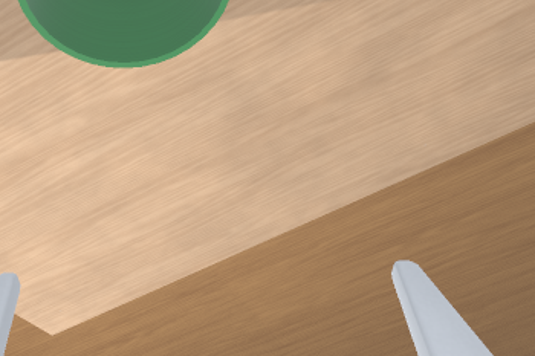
Left/right offset of point (324, 194) with respect to the end effector? Round it.

Maybe 12 cm to the right.

please estimate depth for point (150, 119)
Round it.

Approximately 41 cm.

Along the gripper's pointing direction, would point (324, 194) lie beyond a 20 cm advance?

Yes.

how far is point (126, 263) off the gripper centerline, left or right? Round it.

I'd say 6 cm to the left.

how far left or right do the fingers have to go to be in line with point (150, 119)
Round it.

My estimate is 3 cm to the left.

What is the depth gap between the gripper fingertips and point (126, 263), along the approach direction only? Round it.

Around 27 cm to go.

